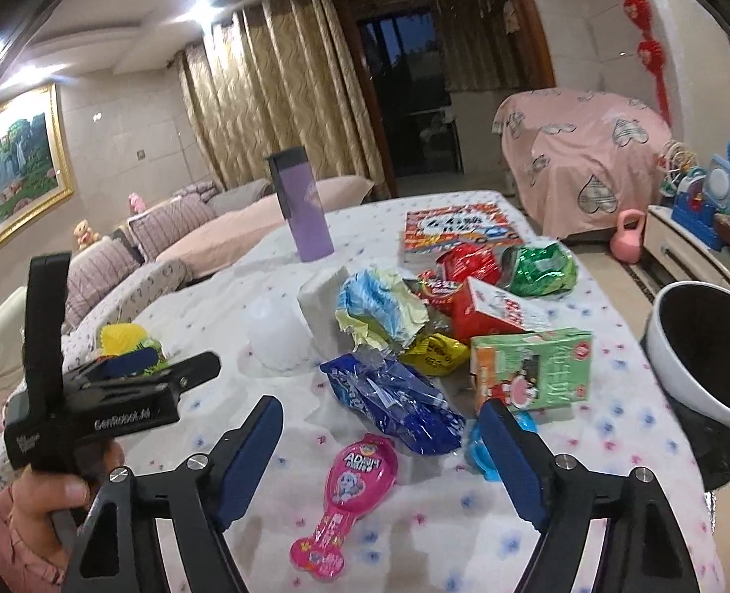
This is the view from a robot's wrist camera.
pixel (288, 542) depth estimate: 14.1 cm
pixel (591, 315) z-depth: 23.9 cm
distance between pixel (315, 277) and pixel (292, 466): 15.9 cm
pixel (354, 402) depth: 20.5 cm
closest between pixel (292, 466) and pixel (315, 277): Pixel (292, 466)
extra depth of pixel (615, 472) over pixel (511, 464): 4.1 cm
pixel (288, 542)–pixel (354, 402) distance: 11.0 cm
